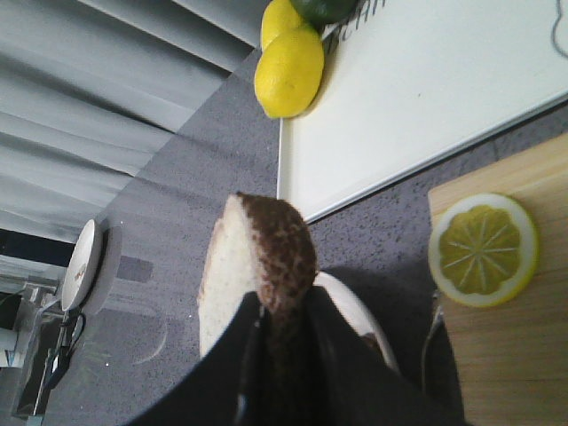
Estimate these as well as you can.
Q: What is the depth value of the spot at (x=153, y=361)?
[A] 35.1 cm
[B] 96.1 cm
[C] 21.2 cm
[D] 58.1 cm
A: [D] 58.1 cm
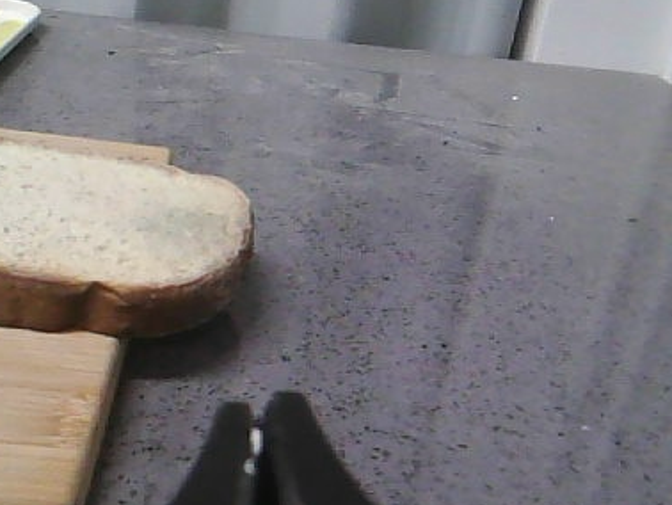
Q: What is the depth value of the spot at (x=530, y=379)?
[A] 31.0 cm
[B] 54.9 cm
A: [A] 31.0 cm
